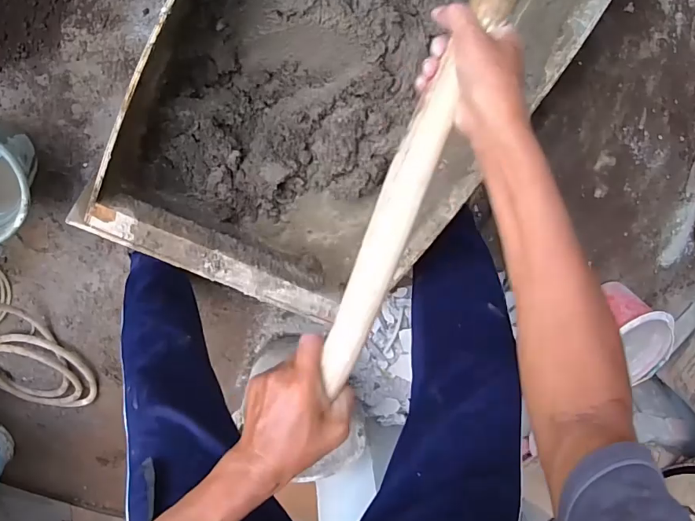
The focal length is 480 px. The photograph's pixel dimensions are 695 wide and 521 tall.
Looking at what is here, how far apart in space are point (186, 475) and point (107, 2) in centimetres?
79.5

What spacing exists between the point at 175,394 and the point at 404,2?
0.658 meters

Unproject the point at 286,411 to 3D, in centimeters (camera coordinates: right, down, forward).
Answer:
(-4.9, 12.5, 38.6)

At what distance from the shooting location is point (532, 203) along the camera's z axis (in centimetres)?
35.9

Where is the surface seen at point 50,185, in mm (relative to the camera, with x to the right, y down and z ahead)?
(-619, -171, 874)

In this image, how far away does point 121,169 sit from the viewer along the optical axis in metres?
0.734

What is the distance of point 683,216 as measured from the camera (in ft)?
3.478

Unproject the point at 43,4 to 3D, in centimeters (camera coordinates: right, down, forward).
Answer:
(-52.6, -49.1, 66.5)

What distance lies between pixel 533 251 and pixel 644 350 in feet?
3.598

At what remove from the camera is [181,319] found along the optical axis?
2.623 ft

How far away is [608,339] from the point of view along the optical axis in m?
0.343

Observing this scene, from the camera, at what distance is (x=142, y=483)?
50.7 cm

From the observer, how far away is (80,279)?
1022mm

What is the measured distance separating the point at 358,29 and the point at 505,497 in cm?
64.3

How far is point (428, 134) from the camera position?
39.4cm

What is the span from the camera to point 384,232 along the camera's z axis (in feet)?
1.333

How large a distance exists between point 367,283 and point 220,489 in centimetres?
21.9
